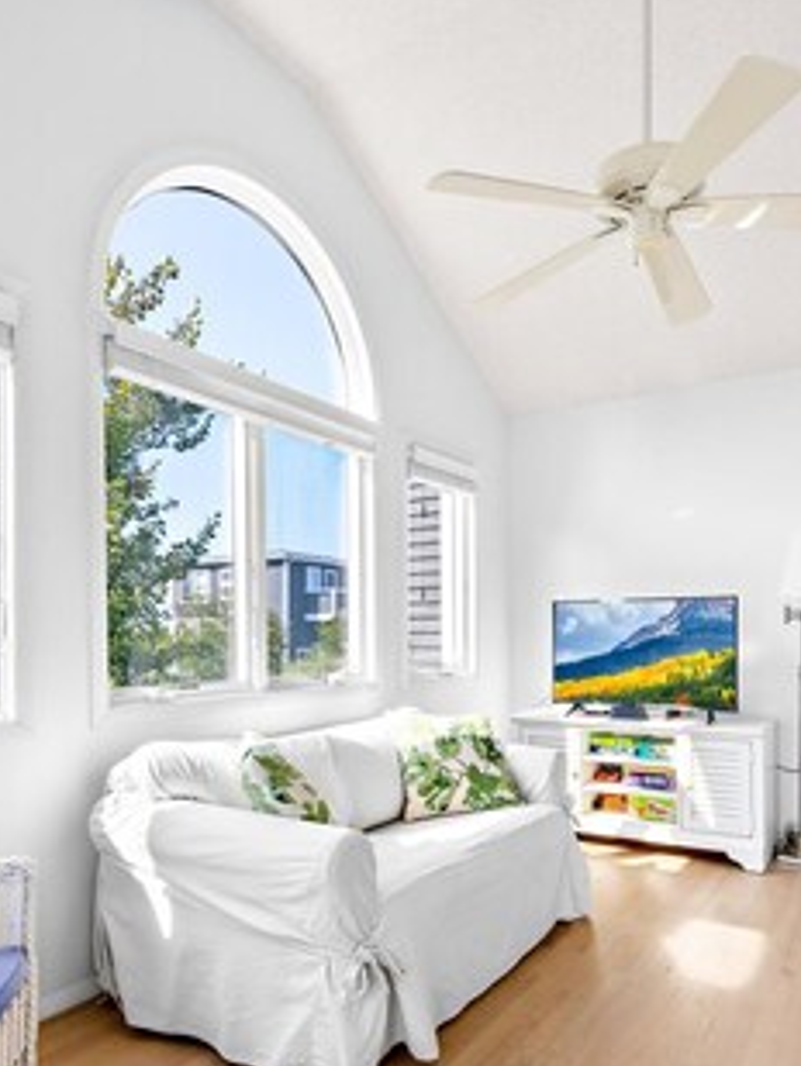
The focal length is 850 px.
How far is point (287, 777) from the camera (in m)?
2.707
